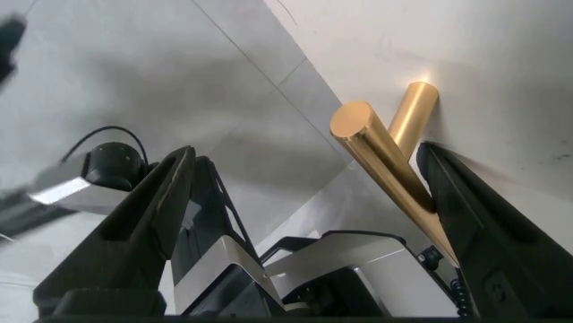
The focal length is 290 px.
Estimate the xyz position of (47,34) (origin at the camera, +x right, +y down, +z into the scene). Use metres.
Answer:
(-0.382, -0.202, 0.474)

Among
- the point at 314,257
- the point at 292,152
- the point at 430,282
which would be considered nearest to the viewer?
the point at 430,282

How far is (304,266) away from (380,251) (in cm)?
16.0

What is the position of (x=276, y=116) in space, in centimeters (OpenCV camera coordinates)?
(-2.0, -10.6, 71.8)

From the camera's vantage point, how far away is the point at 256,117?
701mm

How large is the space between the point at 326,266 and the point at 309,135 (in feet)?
1.160

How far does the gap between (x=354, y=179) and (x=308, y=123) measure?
263 millimetres

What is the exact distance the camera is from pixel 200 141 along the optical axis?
2.262ft

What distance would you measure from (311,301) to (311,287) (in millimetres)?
25

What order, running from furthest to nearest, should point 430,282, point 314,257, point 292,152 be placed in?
point 292,152 → point 314,257 → point 430,282

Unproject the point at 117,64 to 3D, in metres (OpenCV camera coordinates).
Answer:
(-0.302, -0.173, 0.531)

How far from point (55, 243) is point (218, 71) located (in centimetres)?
51.8

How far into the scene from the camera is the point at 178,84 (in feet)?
1.937

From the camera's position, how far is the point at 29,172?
59.0 centimetres

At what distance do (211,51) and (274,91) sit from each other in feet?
0.545

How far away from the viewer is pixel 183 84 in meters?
0.594

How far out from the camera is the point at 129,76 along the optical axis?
55.1 cm

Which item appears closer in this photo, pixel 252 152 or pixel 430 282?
pixel 430 282

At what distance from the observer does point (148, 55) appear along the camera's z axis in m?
0.539

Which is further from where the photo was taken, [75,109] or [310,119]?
[310,119]

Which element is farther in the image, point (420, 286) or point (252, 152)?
point (252, 152)

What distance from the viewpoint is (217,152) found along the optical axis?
0.724 meters

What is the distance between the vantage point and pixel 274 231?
1007 millimetres
